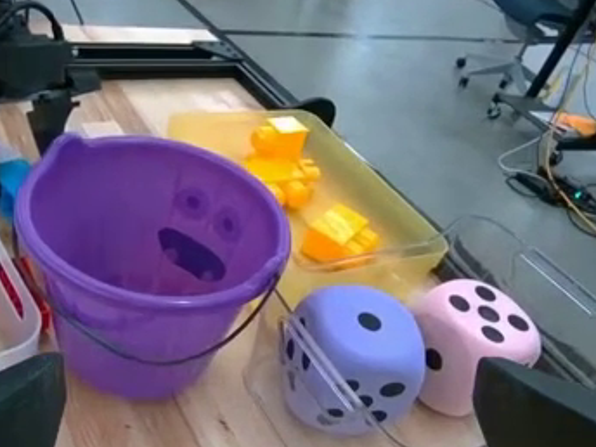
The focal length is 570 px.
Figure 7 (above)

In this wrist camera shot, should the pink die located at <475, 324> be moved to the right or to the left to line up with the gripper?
left
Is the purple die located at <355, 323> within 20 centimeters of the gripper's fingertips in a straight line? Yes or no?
no
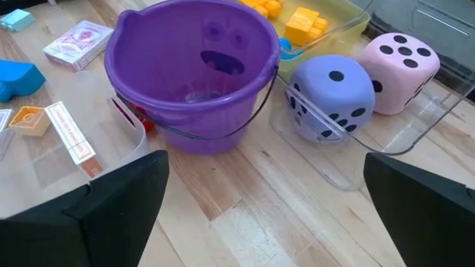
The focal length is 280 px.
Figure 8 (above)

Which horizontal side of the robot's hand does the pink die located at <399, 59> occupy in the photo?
right
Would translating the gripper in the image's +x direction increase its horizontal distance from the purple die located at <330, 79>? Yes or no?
no
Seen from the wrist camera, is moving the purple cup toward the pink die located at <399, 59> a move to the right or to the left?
right
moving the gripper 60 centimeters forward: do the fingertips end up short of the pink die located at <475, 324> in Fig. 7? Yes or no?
no
